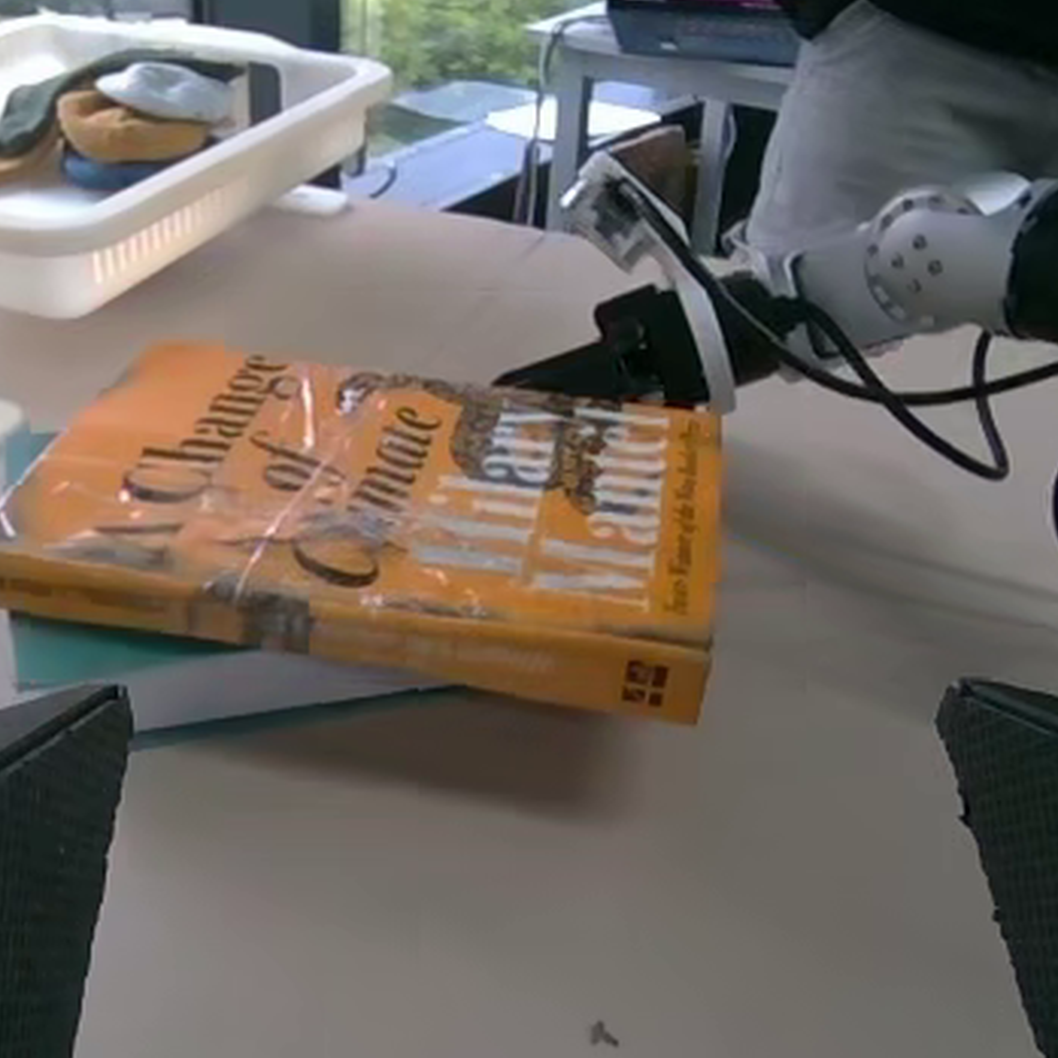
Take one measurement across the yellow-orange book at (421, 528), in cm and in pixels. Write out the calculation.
True size ≈ 22.9 cm
Edges: (28, 472), (715, 571)
Size in the image = √((715 - 28)² + (571 - 472)²) = 694 px
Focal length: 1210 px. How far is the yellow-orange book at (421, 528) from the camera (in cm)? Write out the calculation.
Depth = focal length × true size / size in the image = 1210 × 22.9 / 694 = 39.9 cm
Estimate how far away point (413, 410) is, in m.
0.45
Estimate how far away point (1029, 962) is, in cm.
8.8
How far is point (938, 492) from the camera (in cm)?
53.9
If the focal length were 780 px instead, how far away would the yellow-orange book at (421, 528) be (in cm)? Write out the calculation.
Depth = focal length × true size / size in the image = 780 × 22.9 / 694 = 25.7 cm
